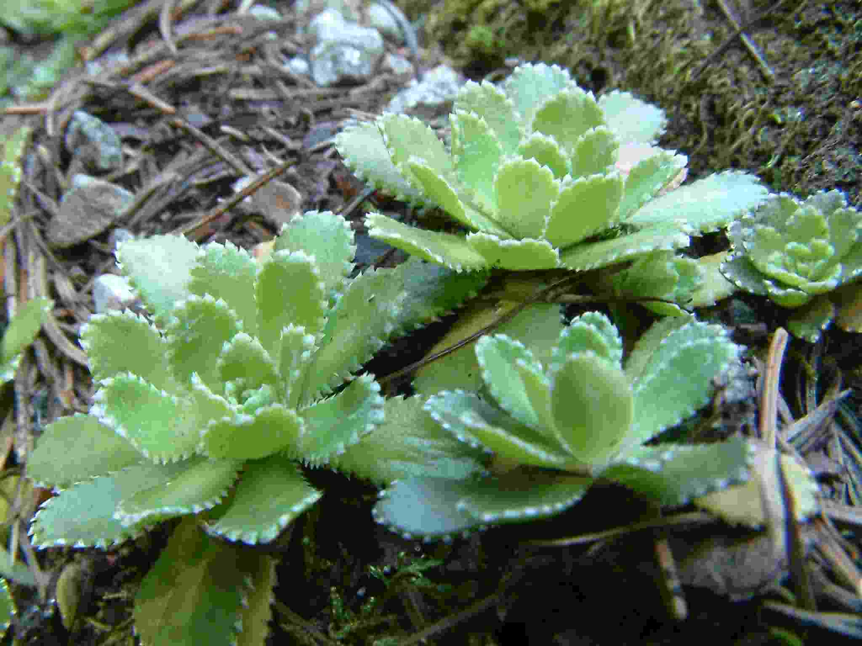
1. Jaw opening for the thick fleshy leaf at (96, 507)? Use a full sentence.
The thick fleshy leaf at (96, 507) is approximately 0.3 in in width.
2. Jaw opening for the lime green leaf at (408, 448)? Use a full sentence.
The lime green leaf at (408, 448) is approximately 0.3 in in width.
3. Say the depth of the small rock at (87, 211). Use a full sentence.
In camera coordinates, the small rock at (87, 211) has a depth of 6.2 in.
